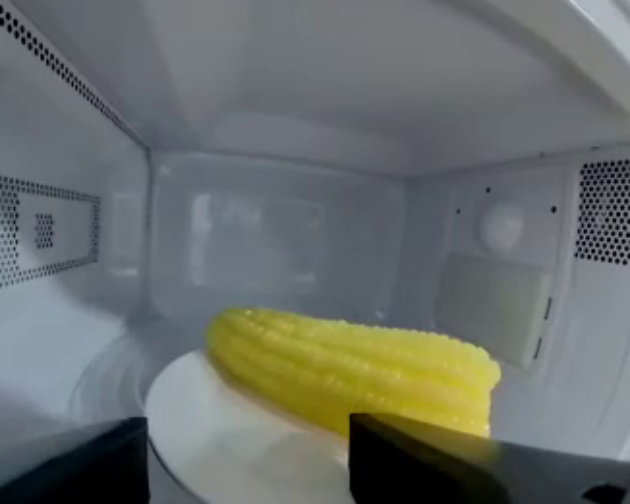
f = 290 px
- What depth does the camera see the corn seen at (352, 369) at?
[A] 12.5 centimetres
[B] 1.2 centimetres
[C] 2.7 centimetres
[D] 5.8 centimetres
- [A]
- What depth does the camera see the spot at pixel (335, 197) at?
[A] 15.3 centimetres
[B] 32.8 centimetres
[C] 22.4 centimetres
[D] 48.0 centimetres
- [B]
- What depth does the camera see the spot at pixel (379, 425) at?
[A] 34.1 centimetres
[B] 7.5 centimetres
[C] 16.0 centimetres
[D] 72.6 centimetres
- [B]
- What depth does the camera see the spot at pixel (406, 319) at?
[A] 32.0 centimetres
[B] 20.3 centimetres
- [A]
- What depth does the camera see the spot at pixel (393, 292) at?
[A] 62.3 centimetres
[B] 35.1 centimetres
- [B]
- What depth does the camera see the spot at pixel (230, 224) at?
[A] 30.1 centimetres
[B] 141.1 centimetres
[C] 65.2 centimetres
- [A]
